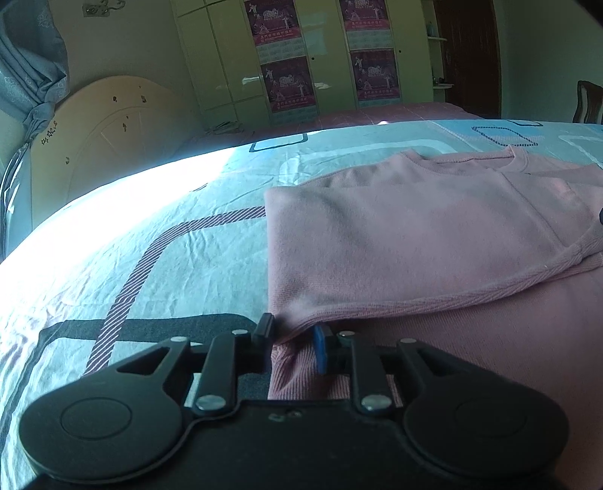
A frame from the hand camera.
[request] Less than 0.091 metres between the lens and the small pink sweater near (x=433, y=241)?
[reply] nope
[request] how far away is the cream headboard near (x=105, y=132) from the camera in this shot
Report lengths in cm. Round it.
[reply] approx. 98 centimetres
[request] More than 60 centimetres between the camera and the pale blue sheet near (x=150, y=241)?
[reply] nope
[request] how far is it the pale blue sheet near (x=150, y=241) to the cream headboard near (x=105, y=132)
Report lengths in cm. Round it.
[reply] approx. 113 centimetres
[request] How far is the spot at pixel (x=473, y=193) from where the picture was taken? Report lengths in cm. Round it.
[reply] approx. 22 centimetres
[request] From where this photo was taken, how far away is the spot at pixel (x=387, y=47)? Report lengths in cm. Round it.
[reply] approx. 183 centimetres
